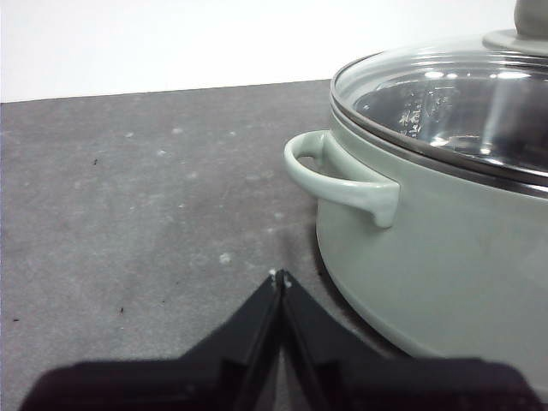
From the camera's point of view, is the dark speckled counter seen at (128, 214) or the sage-green steamer seen at (444, 256) farther away?
dark speckled counter

Need depth of pixel (247, 158) from the camera. [cm] Digits only.
47.0

Pixel (166, 336) vs pixel (386, 26), which is nearer the lens?
pixel (166, 336)

What distance is pixel (50, 338) from the camera at (cm)? Digits only.
25.5

Between the sage-green steamer seen at (444, 256) and the dark speckled counter seen at (128, 214), how far is it (cm)? Digits only.
29.5

Which is closest to the camera between pixel (229, 348) and pixel (80, 348)?
pixel (229, 348)

